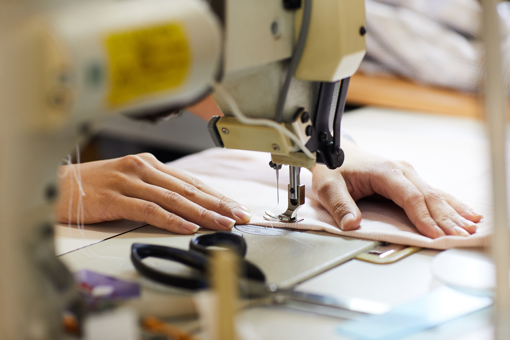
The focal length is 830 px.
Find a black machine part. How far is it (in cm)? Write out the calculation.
Location: (322, 125)
Endpoints: (325, 164), (332, 82)
Apparent span = √((332 − 325)² + (164 − 82)²) = 82 px
True span ≈ 6.5 cm
Depth = focal length × true span ÷ apparent span = 830 × 6.5 ÷ 82 = 65.8 cm
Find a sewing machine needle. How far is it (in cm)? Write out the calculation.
Location: (277, 190)
Endpoints: (277, 168), (278, 204)
Apparent span = √((278 − 277)² + (204 − 168)²) = 36 px
True span ≈ 3.3 cm
Depth = focal length × true span ÷ apparent span = 830 × 3.3 ÷ 36 = 76.1 cm
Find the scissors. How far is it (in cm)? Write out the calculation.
Location: (247, 277)
Endpoints: (131, 246), (382, 311)
Apparent span = √((382 − 131)² + (311 − 246)²) = 259 px
True span ≈ 17.8 cm
Depth = focal length × true span ÷ apparent span = 830 × 17.8 ÷ 259 = 57.0 cm
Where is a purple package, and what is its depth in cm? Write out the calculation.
Location: (105, 286)
Endpoints: (74, 279), (139, 293)
Apparent span = √((139 − 74)² + (293 − 279)²) = 66 px
True span ≈ 4.4 cm
Depth = focal length × true span ÷ apparent span = 830 × 4.4 ÷ 66 = 55.3 cm
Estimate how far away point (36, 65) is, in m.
0.443
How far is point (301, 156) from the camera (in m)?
0.656
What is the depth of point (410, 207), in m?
0.702
